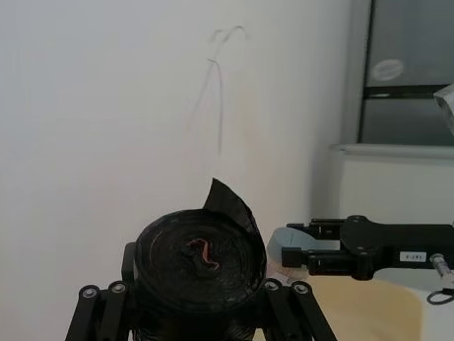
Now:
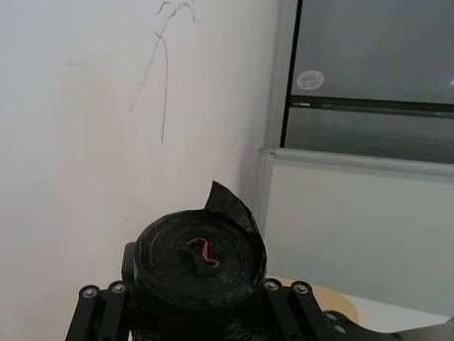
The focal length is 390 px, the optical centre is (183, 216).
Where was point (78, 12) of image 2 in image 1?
[138, 59]
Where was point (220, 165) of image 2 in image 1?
[287, 163]
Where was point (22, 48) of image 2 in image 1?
[96, 96]
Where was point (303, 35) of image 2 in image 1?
[379, 25]
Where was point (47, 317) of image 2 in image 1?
hidden
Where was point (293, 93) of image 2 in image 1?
[370, 84]
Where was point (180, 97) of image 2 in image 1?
[238, 108]
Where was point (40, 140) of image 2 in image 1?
[113, 161]
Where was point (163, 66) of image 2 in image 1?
[218, 85]
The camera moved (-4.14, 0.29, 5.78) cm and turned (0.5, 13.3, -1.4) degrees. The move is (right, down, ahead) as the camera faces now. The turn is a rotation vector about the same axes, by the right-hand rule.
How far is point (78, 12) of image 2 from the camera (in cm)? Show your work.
Same point in image 1: (138, 59)
Lens distortion: small
Without the rotation = (138, 59) rotated by (-0.5, -13.3, 1.4) degrees = (46, 52)
Parallax in y = 52 − 12 = 40 px
Pixels from centre = 52 − 216 = -164 px
Depth = (focal length × move down − pixels from centre × move ahead) / parallax = (390 × 0.29 − (-164) × 5.78) / 40 = (113.1 − (-947.92)) / 40 = 1061.02 / 40 = 26.5 cm
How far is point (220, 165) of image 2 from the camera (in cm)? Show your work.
Same point in image 1: (287, 163)
Lens distortion: small
Without the rotation = (287, 163) rotated by (-0.5, -13.3, 1.4) degrees = (195, 170)
Parallax in x = 195 − 220 = -25 px
Pixels from centre = 195 − 183 = 12 px
Depth = (focal length × move right − pixels from centre × move ahead) / parallax = (390 × (-4.14) − 12 × 5.78) / (-25) = (-1614.6 − 69.36) / (-25) = -1683.96 / (-25) = 67.4 cm
